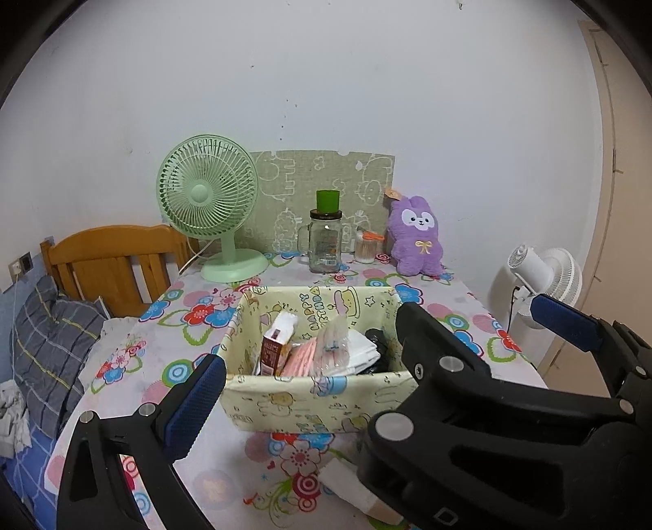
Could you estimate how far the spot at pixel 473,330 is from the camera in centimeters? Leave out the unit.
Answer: 39.4
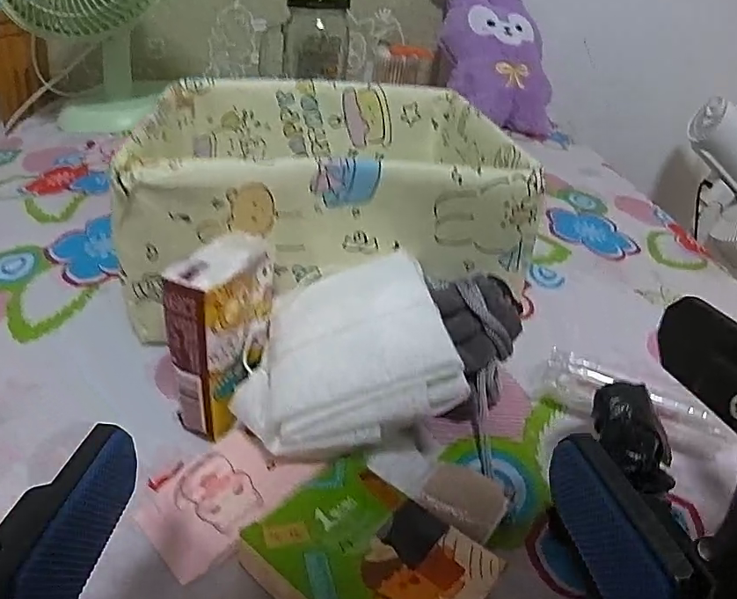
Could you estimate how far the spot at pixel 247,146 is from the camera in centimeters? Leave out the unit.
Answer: 34.3
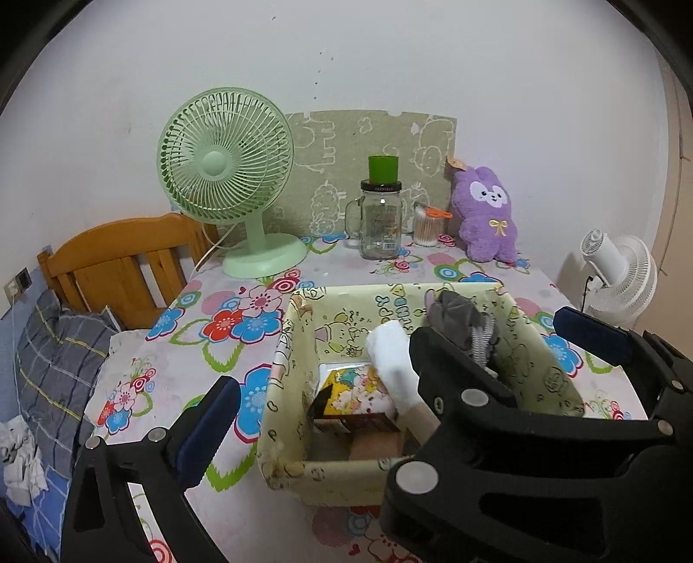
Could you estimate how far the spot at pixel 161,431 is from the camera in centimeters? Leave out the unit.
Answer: 6.4
